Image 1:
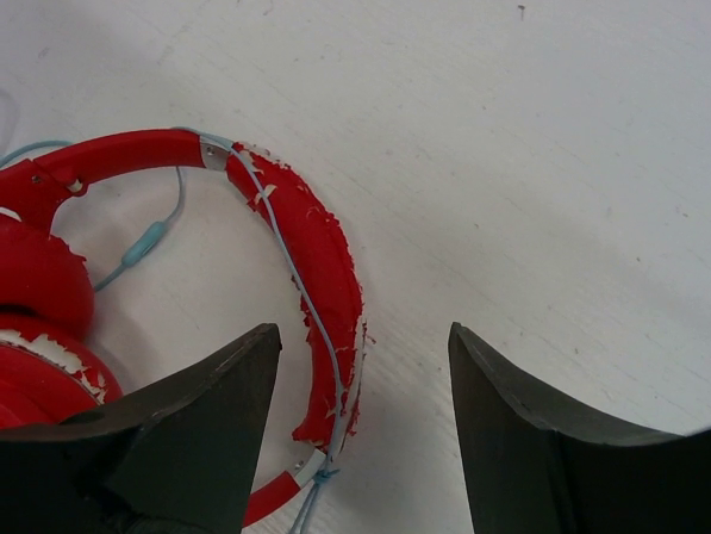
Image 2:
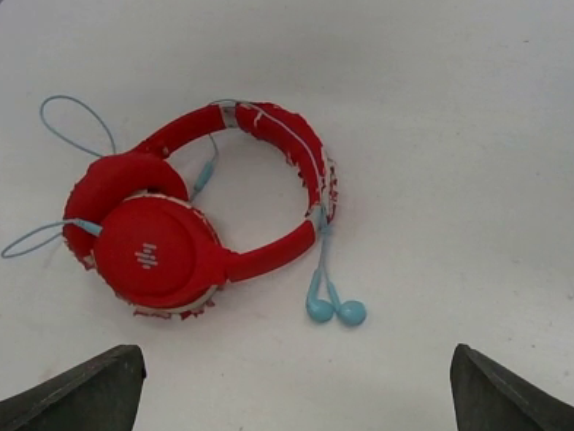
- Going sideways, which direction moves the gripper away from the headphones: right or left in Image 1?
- Right
